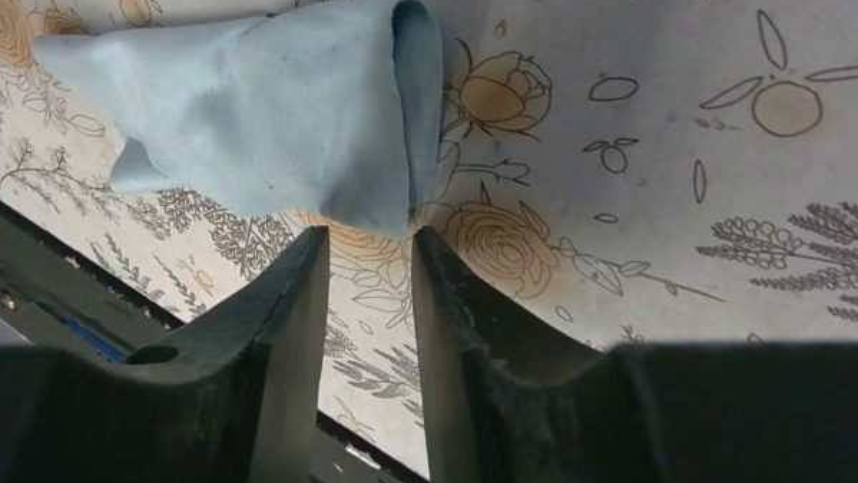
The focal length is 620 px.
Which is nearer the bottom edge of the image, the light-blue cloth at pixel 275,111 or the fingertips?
The fingertips
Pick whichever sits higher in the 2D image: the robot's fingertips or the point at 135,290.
The robot's fingertips
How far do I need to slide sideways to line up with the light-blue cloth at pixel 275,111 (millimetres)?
Left by 21 millimetres
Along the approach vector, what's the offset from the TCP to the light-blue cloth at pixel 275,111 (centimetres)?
1.6 centimetres
